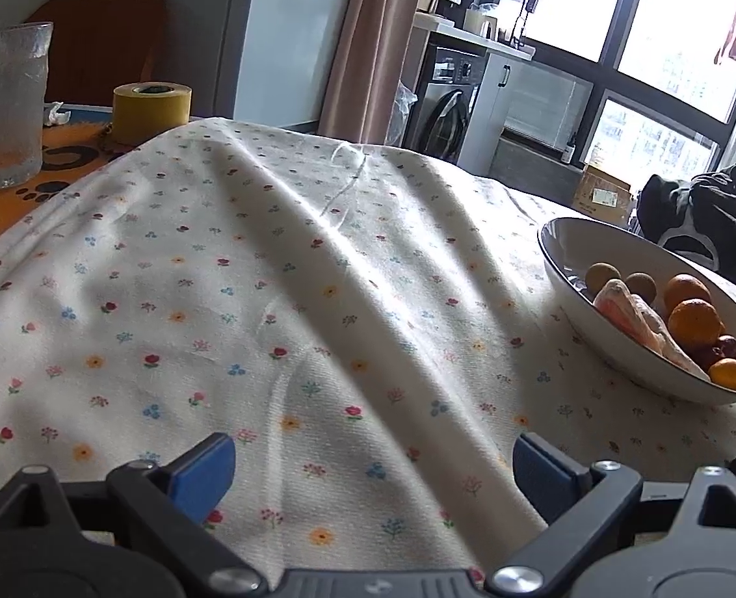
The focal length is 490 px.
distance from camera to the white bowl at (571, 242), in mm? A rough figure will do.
348 mm
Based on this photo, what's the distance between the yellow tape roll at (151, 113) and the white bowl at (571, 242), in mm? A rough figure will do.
385 mm
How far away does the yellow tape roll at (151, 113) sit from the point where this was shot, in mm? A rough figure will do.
399 mm
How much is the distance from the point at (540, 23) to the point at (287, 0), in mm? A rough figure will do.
2192 mm
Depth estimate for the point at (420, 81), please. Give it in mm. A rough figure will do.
1566 mm
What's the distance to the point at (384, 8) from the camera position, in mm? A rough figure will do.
1070 mm
